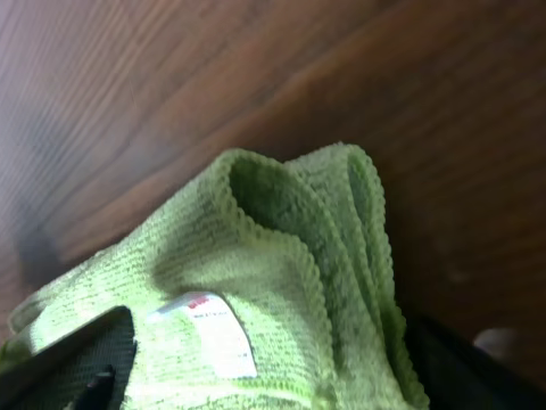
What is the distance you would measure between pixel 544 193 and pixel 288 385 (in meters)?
0.078

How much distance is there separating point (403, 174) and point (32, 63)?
25.4 cm

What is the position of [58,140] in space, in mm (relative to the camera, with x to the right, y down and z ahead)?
(-132, -40, 224)

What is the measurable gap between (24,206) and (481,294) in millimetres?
309

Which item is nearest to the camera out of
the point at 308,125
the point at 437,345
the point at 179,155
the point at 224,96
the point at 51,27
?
the point at 437,345

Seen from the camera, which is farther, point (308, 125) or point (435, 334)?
point (308, 125)

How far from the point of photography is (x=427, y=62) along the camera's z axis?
0.086 m

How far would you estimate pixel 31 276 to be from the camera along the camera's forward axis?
28.6cm

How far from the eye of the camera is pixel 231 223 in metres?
0.084

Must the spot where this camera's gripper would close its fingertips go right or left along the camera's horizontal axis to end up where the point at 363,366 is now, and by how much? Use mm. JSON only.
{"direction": "right", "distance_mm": 21}

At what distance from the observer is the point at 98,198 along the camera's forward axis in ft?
0.651

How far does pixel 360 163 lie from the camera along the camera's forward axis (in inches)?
3.58

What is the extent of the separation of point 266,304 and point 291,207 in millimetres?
29

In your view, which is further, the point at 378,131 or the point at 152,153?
the point at 152,153

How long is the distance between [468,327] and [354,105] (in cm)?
6.2

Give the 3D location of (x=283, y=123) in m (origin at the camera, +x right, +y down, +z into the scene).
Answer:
(0.003, -0.025, 0.114)

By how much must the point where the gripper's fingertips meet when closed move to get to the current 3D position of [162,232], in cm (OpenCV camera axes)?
(-3.1, -2.7, 1.0)

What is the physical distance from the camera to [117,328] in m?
0.084

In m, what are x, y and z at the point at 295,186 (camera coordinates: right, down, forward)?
(0.005, -0.004, 0.084)

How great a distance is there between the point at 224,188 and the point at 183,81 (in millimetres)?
77

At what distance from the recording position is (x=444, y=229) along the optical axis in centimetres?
8.8

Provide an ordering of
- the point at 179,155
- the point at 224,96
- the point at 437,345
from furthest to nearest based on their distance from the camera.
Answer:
the point at 179,155 > the point at 224,96 > the point at 437,345

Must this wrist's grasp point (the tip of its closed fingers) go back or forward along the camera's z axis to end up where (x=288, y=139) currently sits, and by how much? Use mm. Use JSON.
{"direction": "forward", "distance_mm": 19}

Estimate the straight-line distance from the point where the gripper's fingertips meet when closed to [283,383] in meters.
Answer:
0.018

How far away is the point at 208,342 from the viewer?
11.8 cm

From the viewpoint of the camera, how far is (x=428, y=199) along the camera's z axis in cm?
9.0

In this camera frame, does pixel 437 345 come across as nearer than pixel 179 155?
Yes
